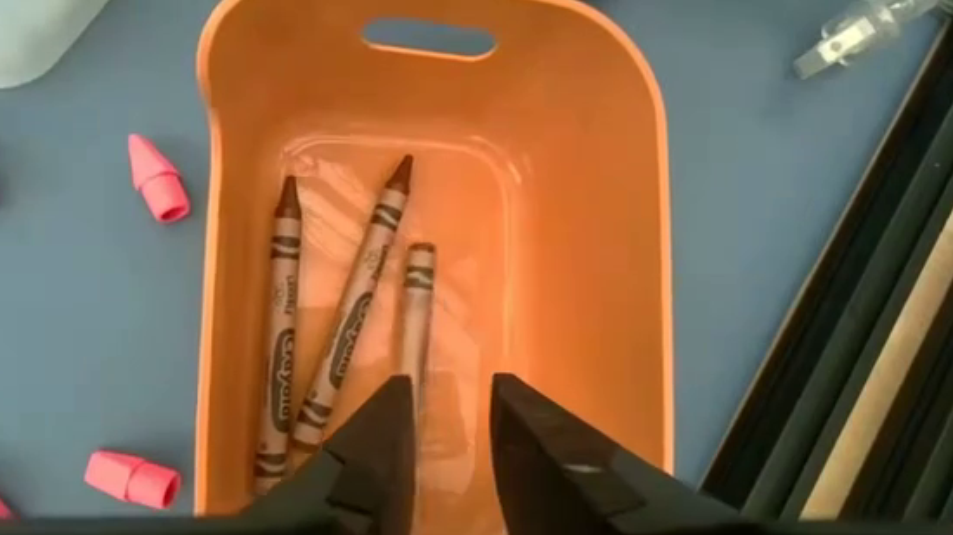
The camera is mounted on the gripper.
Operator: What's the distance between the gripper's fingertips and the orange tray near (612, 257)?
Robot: 6.1 cm.
